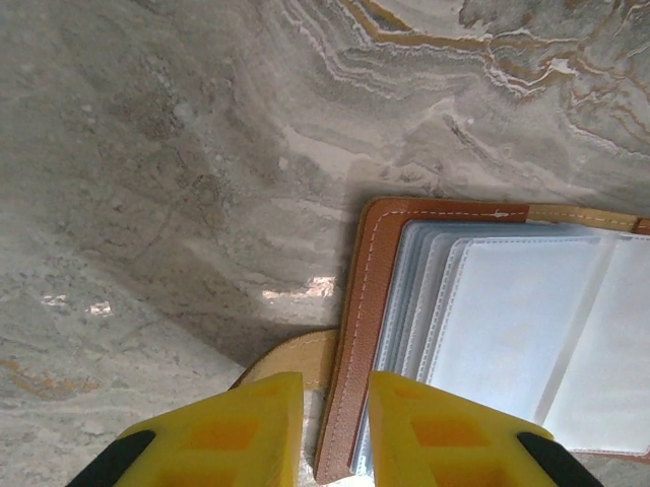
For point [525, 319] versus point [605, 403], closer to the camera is point [525, 319].
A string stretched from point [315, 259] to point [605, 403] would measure 14.3 centimetres.
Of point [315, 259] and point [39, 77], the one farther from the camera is point [315, 259].
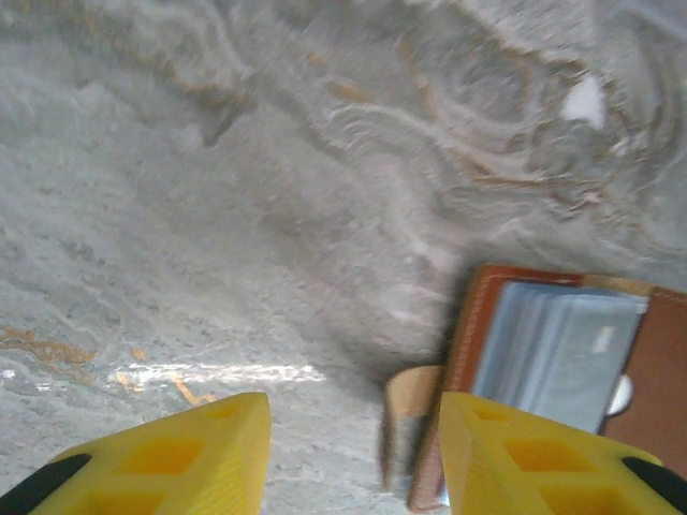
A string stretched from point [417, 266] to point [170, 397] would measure 8.9 centimetres.
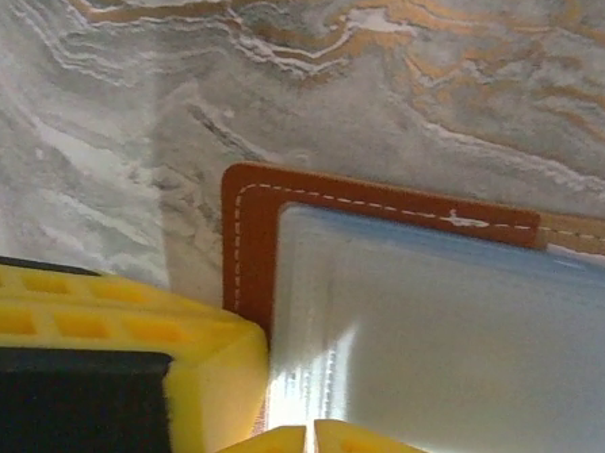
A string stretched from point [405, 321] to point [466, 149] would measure 3.2 centimetres.
